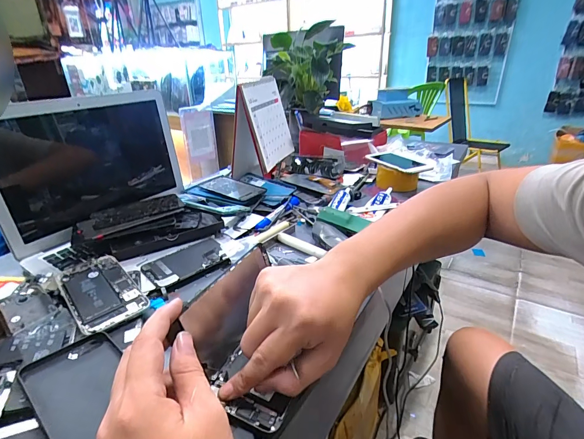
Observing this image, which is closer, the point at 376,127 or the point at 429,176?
the point at 429,176

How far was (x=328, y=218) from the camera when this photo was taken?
22.02 inches

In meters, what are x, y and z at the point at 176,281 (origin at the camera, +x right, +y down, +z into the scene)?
(-0.158, 0.084, 0.452)

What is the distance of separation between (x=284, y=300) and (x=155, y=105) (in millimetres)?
558

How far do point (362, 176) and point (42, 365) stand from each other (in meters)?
0.674

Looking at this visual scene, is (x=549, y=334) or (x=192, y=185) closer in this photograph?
(x=192, y=185)

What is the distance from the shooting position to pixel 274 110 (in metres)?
0.864

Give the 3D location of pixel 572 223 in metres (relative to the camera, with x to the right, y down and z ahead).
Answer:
(0.263, 0.004, 0.310)

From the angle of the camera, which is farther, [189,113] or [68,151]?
[68,151]

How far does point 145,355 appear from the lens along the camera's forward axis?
224mm

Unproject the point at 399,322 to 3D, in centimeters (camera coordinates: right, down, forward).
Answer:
(29.7, 28.4, 91.7)

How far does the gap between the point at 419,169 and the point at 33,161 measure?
99.2 cm

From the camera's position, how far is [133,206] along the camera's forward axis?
59.3 cm

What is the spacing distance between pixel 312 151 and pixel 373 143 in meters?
0.204

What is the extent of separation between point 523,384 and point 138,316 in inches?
22.82

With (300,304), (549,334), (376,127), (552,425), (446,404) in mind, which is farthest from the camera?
(549,334)

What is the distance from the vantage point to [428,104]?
2.277 metres

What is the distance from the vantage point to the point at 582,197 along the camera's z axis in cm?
30.2

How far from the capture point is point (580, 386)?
1.068 m

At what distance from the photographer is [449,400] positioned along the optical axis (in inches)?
25.07

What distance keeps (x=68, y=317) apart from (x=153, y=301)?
9.2cm

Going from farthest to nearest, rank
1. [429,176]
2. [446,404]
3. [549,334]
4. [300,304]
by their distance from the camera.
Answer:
[549,334], [429,176], [446,404], [300,304]

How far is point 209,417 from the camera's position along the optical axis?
0.212m
